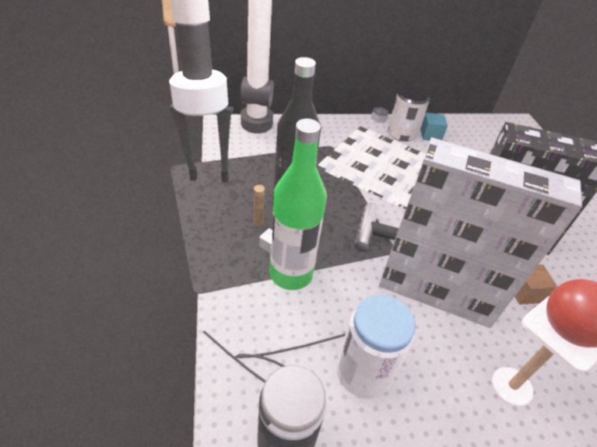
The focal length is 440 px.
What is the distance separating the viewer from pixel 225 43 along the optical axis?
113.7 cm

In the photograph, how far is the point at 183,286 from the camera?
1.70 meters

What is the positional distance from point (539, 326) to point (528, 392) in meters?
0.17

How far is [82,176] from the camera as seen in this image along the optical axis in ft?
6.83

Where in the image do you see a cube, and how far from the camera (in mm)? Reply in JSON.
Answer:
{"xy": [536, 287], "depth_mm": 731}

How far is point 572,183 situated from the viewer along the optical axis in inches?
21.86

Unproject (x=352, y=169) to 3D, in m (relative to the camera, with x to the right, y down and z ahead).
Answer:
(0.121, -0.121, 0.984)

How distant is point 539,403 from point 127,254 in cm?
154.9

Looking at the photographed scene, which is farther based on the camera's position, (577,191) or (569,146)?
(569,146)

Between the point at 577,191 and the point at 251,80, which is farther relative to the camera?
the point at 251,80

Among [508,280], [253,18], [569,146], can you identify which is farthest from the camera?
[253,18]

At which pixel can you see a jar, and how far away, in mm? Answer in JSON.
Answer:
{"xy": [290, 411], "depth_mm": 458}

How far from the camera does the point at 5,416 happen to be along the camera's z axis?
1326 mm

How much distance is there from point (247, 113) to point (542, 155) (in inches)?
24.77

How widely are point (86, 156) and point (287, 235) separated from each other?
188.2 cm

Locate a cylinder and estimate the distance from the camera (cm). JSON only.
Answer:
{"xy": [258, 204], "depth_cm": 80.1}

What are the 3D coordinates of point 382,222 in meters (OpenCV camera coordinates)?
(0.166, -0.002, 0.876)

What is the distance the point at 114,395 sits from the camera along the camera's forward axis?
4.578 feet

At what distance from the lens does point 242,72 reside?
3.939 feet

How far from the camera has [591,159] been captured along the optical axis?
0.70m
